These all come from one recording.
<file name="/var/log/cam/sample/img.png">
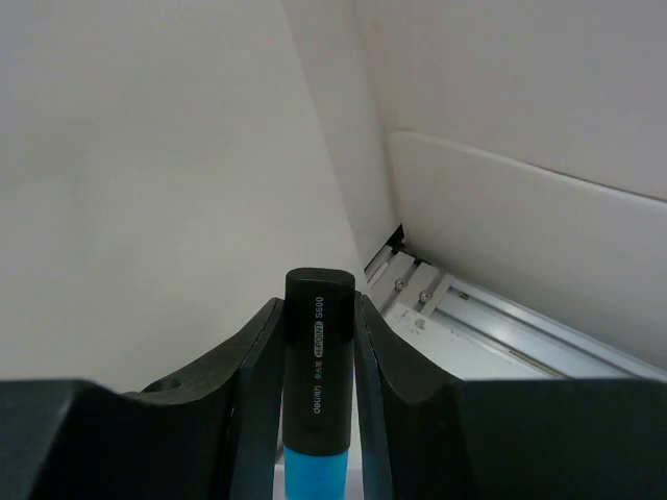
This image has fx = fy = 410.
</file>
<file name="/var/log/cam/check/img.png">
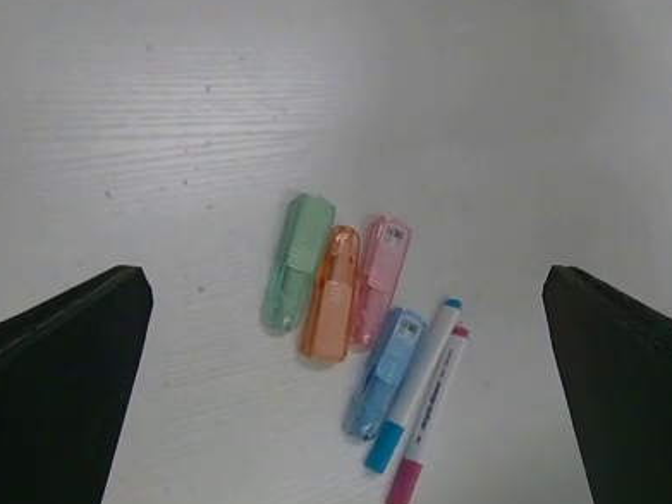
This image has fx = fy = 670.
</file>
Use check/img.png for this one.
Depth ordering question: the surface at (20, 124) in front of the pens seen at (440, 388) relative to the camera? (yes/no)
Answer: Yes.
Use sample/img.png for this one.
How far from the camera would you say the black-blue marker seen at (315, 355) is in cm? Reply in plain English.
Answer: The camera is separated from the black-blue marker seen at (315, 355) by 12.8 centimetres.
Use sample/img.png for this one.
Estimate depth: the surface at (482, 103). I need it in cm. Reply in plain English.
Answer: The depth of the surface at (482, 103) is 27.6 centimetres.
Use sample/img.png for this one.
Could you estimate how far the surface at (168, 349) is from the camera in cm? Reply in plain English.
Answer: The camera sees the surface at (168, 349) at a depth of 24.5 centimetres.
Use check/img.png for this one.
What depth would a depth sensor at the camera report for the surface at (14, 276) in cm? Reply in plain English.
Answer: The distance from the camera to the surface at (14, 276) comes out to 35.3 centimetres.
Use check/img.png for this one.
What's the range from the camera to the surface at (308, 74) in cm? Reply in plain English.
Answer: The distance between the lens and the surface at (308, 74) is 43.9 centimetres.
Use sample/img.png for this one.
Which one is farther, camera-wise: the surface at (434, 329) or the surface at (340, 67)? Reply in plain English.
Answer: Of the surface at (434, 329) and the surface at (340, 67), the one with the larger depth is the surface at (434, 329).
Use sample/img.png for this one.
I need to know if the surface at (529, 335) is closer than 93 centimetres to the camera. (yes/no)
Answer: Yes.
